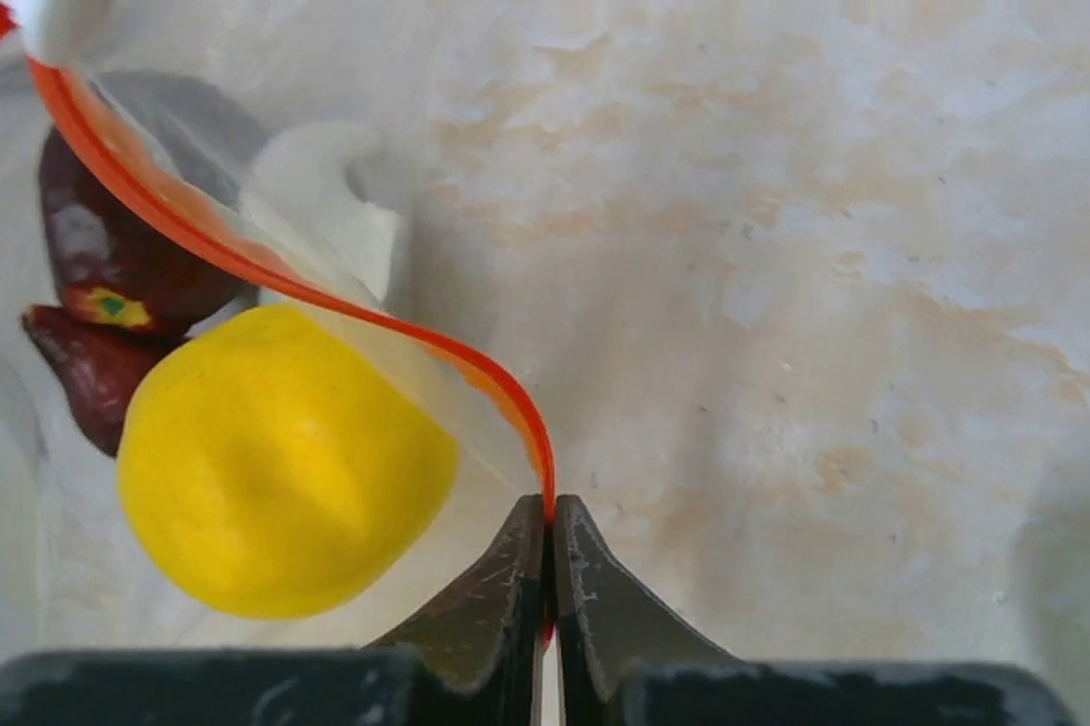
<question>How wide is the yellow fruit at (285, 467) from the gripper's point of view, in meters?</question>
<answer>0.070 metres.</answer>
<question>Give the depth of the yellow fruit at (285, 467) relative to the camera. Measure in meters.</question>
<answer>0.160 metres.</answer>
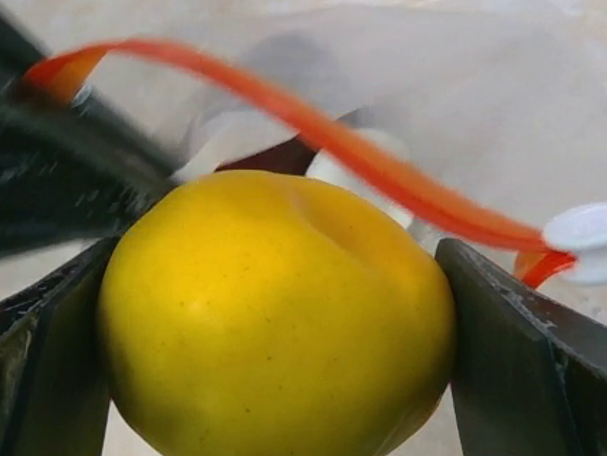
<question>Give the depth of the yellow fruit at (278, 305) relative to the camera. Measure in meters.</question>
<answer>0.101 metres.</answer>
